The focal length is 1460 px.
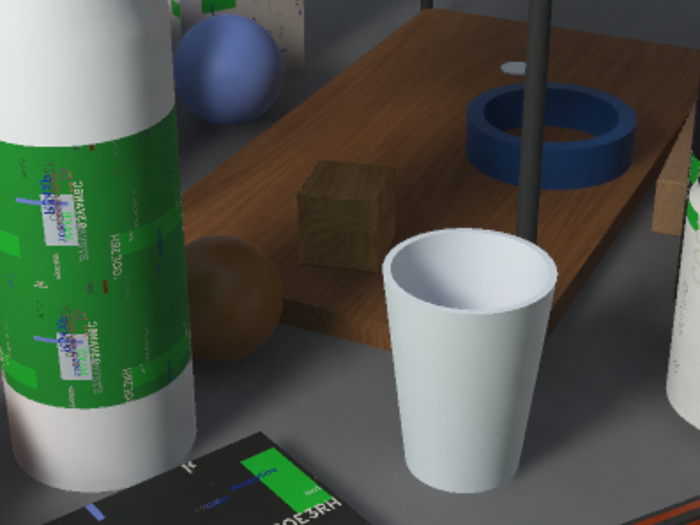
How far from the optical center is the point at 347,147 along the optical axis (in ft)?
2.725

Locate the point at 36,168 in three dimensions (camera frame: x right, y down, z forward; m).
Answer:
(-0.110, -0.033, 0.512)

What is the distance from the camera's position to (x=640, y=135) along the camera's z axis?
0.844 m

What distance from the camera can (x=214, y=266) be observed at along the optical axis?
0.631 meters

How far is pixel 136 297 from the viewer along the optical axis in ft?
1.792

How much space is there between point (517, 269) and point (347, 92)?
0.347 meters

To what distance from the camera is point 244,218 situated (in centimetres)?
75.5

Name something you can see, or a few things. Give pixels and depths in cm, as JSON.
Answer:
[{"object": "ball", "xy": [228, 69], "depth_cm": 85.0}]

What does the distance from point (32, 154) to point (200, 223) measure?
0.243m

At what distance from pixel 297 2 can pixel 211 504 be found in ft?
1.568

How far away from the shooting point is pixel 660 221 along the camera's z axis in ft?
2.509

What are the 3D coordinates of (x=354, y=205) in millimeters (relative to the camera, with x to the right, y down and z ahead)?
(2, -27, 688)

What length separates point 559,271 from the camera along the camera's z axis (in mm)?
705

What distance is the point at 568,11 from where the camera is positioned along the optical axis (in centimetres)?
107.3
